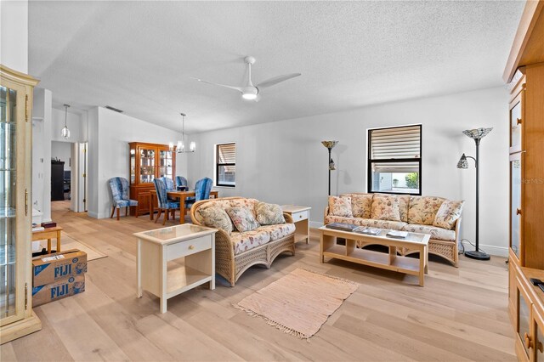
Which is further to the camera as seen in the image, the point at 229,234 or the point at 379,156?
the point at 379,156

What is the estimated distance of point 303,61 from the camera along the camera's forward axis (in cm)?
351

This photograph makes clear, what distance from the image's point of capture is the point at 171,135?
8.11 metres

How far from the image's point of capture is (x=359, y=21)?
8.78ft

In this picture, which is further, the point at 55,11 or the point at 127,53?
the point at 127,53

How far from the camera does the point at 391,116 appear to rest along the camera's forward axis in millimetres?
4703

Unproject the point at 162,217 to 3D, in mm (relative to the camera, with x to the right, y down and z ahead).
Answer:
(-2871, 972, 6852)

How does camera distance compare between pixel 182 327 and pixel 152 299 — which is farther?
pixel 152 299

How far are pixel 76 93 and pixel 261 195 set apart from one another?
465 centimetres

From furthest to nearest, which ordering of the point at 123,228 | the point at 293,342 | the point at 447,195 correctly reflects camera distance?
the point at 123,228, the point at 447,195, the point at 293,342

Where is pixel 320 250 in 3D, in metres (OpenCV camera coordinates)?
(0.66, 0.94, 3.53)

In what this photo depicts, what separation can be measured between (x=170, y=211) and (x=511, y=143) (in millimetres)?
6670

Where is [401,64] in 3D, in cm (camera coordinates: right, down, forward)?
(166, -150, 334)

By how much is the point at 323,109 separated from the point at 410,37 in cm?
242

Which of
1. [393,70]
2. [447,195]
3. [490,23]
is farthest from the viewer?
[447,195]

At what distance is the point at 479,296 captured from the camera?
260 centimetres

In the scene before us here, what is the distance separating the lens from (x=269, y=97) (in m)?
4.87

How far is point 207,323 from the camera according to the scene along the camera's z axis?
2121mm

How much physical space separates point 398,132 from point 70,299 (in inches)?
204

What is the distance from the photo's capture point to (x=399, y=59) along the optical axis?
3244 millimetres

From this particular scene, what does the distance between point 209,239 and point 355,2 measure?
8.85 feet

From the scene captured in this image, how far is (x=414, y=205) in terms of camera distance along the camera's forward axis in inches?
165

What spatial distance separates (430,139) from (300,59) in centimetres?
261
